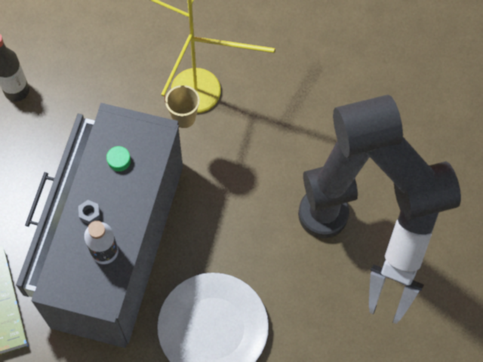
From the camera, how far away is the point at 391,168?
1.619 meters

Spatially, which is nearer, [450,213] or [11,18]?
[450,213]

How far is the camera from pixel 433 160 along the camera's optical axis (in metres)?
2.218

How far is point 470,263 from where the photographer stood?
2.125 meters

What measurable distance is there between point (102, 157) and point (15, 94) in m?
0.375

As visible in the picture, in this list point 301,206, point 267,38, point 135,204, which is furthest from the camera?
point 267,38

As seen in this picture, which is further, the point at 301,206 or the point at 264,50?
the point at 301,206

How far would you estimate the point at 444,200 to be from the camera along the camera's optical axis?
1667 millimetres

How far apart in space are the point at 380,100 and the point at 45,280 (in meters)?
0.742

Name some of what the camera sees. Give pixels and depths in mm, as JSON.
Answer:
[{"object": "cylinder", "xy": [118, 158], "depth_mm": 1955}, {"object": "cup", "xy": [183, 105], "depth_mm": 2071}]

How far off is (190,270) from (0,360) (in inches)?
17.10

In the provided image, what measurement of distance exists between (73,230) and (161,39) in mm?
611

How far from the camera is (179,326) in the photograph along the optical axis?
2.059 metres

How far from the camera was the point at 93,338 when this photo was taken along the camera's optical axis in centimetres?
203.8

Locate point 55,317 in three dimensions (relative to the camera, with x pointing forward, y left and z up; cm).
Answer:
(194.3, 36.7, -26.9)

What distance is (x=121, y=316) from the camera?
6.208ft

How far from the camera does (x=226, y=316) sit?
6.791 feet

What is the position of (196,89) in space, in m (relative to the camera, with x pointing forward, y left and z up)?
(2.258, 0.103, 0.210)
